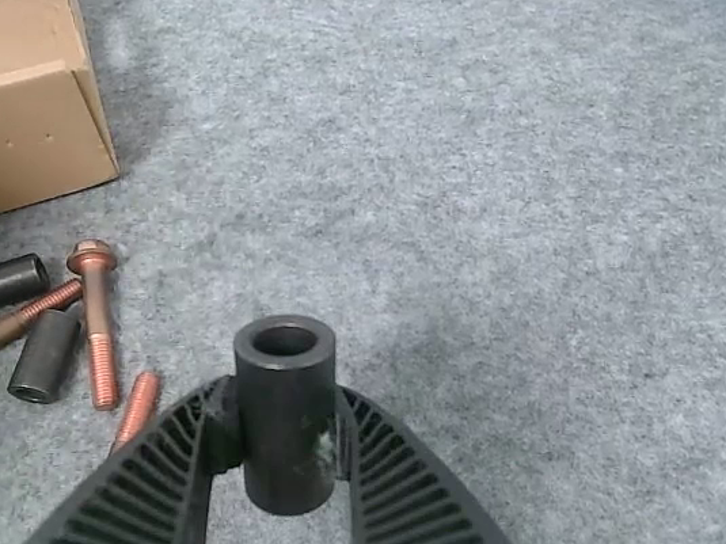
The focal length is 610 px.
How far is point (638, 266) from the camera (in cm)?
27.7
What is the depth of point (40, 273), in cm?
26.3
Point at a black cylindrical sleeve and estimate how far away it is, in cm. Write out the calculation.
Location: (284, 419)
Edge pixels: (241, 416), (334, 413)
Apparent span = √((334 − 241)² + (416 − 413)²) = 93 px
True span ≈ 1.8 cm
Distance from the camera = focal length × true span / apparent span = 610 × 1.8 / 93 = 11.8 cm
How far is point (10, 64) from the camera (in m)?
0.351
